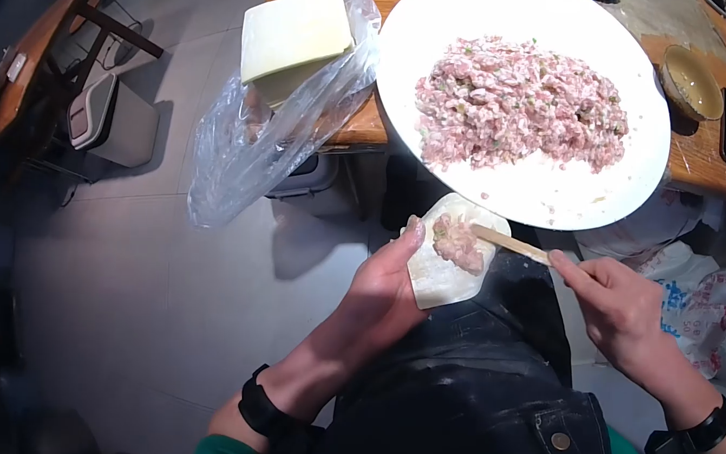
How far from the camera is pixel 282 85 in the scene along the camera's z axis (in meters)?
0.286

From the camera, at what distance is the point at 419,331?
1.252 ft

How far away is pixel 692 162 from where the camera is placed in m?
0.274

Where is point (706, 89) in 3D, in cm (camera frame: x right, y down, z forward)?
(44.5, -21.1, 23.9)

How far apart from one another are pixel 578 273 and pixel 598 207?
9.3cm

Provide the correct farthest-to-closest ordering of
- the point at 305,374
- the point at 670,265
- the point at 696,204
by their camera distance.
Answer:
the point at 670,265 > the point at 696,204 > the point at 305,374

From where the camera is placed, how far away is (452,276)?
26.9 centimetres

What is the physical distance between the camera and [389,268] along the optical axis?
0.254 metres

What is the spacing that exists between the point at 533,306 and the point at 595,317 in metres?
0.166

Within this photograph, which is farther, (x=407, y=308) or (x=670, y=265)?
(x=670, y=265)

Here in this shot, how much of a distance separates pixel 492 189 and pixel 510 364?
0.182m

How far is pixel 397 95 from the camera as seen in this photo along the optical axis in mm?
304

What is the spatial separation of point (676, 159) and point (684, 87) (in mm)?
119

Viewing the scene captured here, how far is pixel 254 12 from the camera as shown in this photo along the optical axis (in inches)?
10.46

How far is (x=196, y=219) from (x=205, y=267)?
889 mm

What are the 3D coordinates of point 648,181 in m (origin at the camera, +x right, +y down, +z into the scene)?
(0.299, -0.057, 0.257)

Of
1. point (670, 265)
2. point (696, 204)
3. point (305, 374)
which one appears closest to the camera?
point (305, 374)

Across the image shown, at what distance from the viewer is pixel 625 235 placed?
697 mm

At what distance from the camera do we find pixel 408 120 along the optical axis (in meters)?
0.298

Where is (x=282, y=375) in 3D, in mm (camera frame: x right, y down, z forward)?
(-78, 128, 272)

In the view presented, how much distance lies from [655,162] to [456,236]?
0.258m

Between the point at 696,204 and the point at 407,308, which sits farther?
the point at 696,204
